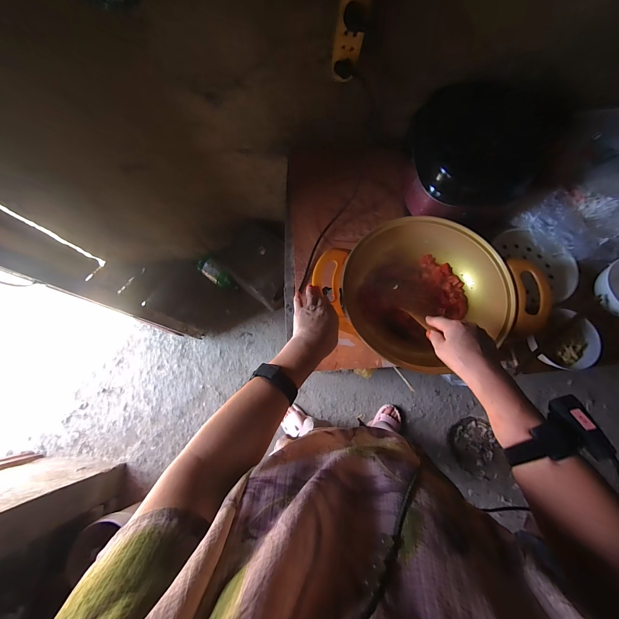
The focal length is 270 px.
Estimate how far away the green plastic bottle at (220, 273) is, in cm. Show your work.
Endpoints: (201, 260), (233, 288)
Real span: about 22.8 cm
Span in the image = sqrt((233 - 201)^2 + (288 - 260)^2) = 43 px
Distance from the camera = focal length * real span / span in the image = 270 * 22.8 / 43 = 143.2 cm
